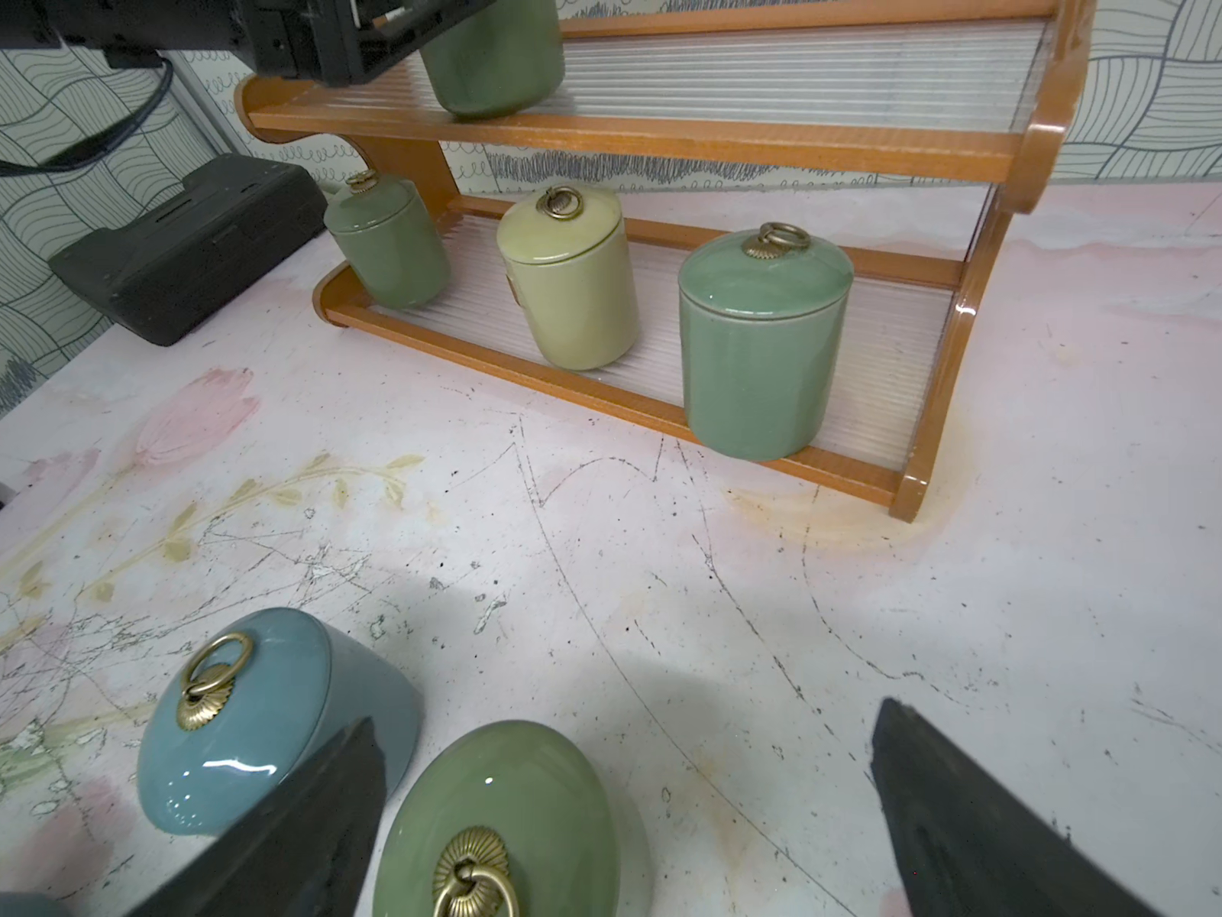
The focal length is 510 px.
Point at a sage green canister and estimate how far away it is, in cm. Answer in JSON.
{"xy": [496, 62], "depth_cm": 25.3}
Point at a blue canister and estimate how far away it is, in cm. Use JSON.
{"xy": [282, 679], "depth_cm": 19.2}
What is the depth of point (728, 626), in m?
0.26
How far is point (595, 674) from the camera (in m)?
0.26
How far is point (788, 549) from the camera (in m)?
0.27
